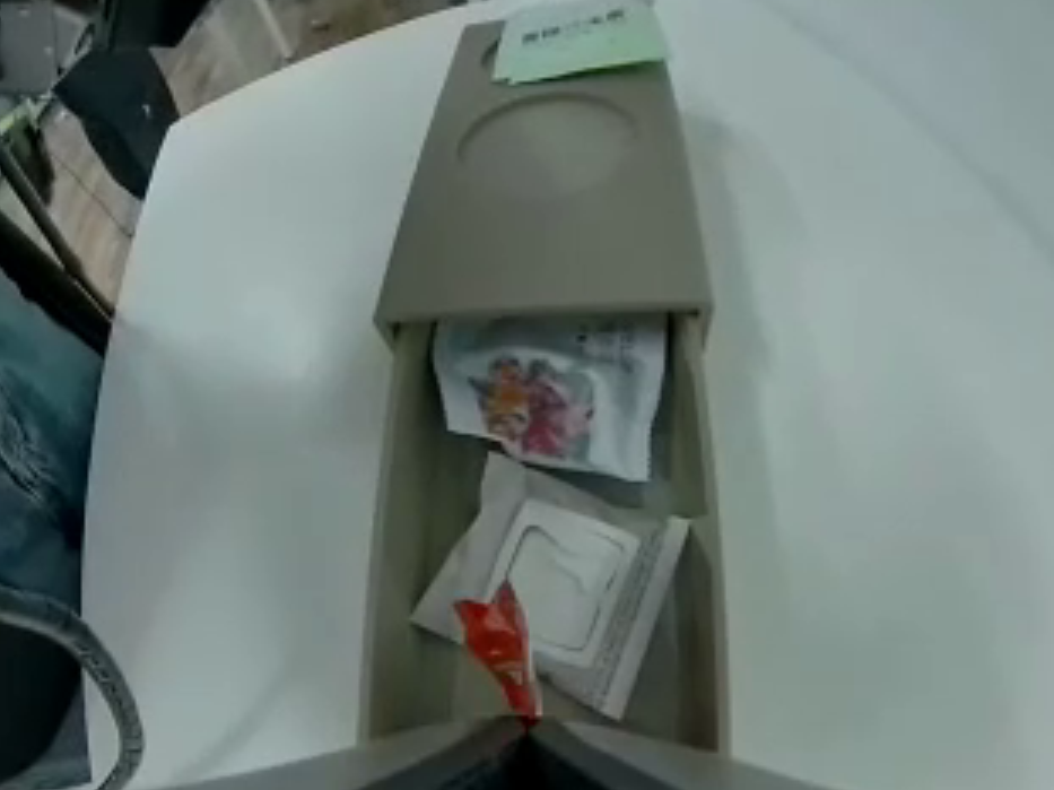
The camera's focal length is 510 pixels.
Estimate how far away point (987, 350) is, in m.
0.20
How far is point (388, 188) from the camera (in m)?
0.30
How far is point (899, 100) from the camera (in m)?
0.28
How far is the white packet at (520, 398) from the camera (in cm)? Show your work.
Physical span ~ 8.2 cm
Endpoints: (442, 398), (659, 398)
Span in pixels = 659 - 442 = 217 px
Depth = focal length * physical span / span in pixels = 510 * 8.2 / 217 = 19.3 cm
